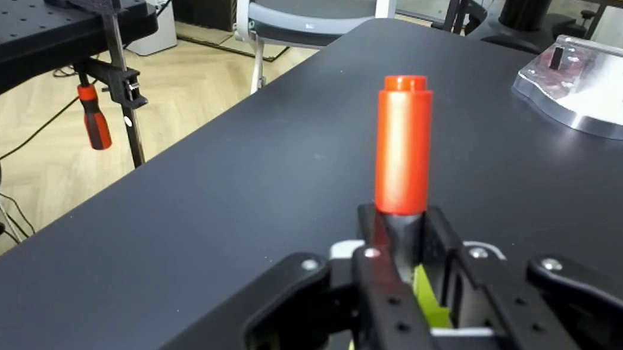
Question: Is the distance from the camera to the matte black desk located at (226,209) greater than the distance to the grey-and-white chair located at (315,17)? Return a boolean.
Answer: False

